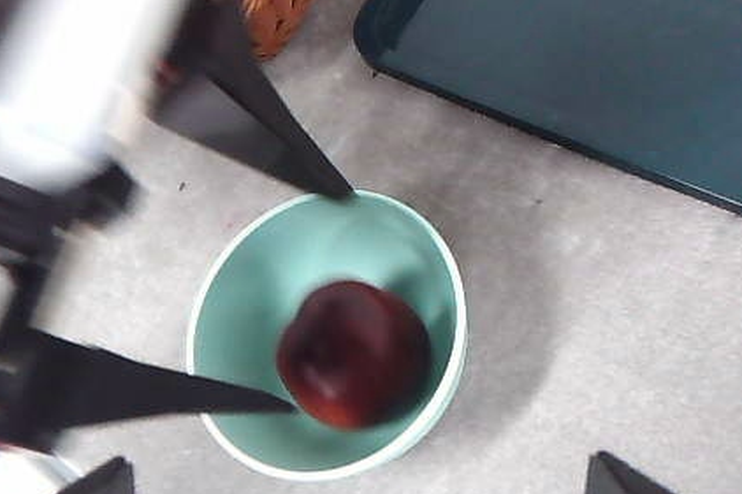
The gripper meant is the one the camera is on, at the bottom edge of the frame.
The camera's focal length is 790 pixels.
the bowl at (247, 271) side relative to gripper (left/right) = Left
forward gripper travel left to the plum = 165 mm
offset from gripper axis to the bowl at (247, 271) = Left by 51 mm and down by 47 mm
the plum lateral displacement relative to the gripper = Left by 3 mm
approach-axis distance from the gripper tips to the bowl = 225 mm
